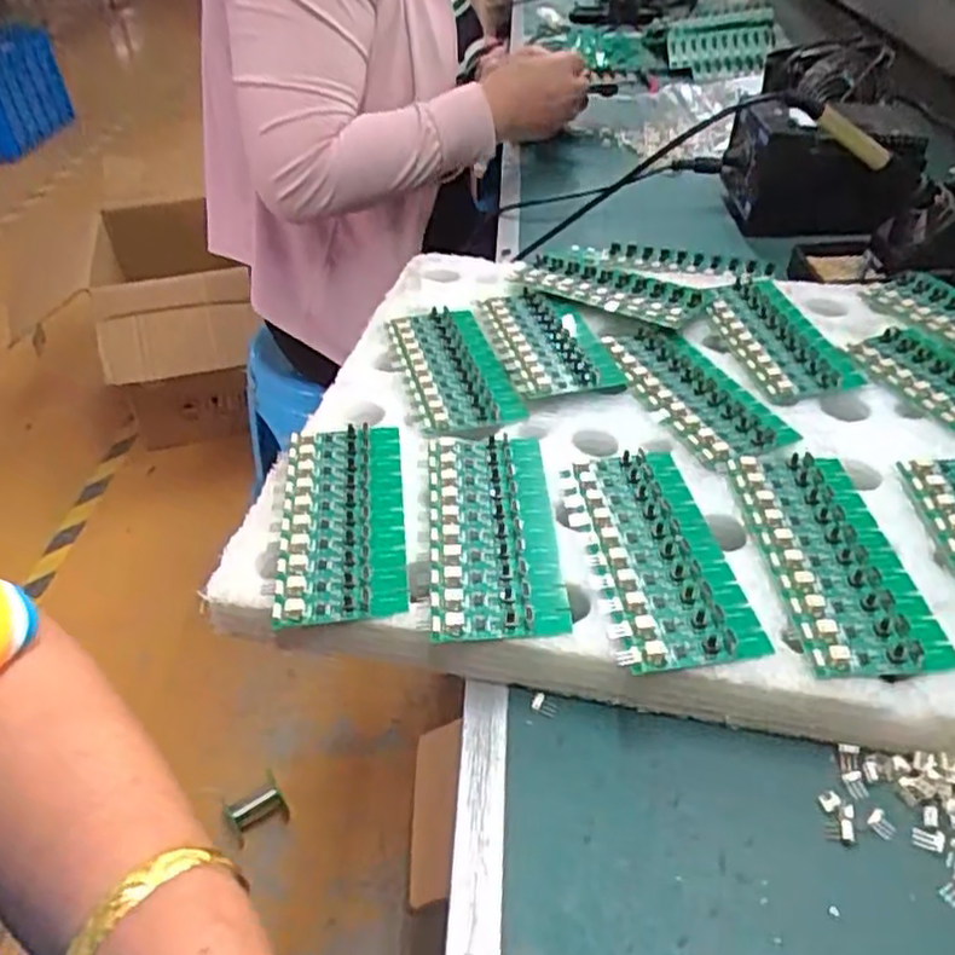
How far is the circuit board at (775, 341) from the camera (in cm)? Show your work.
Opposite edges: (718, 286), (825, 394)
Real size ≈ 10.0 cm
Apparent size = √((825 − 718)² + (394 − 286)²) = 152 px
Focal length ≈ 810 px
Depth = focal length × real size / apparent size = 810 × 10.0 / 152 = 53.3 cm
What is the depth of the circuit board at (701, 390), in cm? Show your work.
Opposite edges: (614, 336), (756, 456)
Real size ≈ 11.2 cm
Apparent size = √((756 − 614)² + (456 − 336)²) = 186 px
Depth = focal length × real size / apparent size = 810 × 11.2 / 186 = 48.8 cm
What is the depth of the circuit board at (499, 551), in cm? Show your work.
Opposite edges: (503, 435), (501, 640)
Real size ≈ 10.3 cm
Apparent size = √((503 − 501)² + (640 − 435)²) = 205 px
Depth = focal length × real size / apparent size = 810 × 10.3 / 205 = 40.7 cm
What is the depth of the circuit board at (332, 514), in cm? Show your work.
Opposite edges: (346, 428), (345, 623)
Real size ≈ 10.1 cm
Apparent size = √((346 − 345)² + (623 − 428)²) = 195 px
Depth = focal length × real size / apparent size = 810 × 10.1 / 195 = 42.0 cm
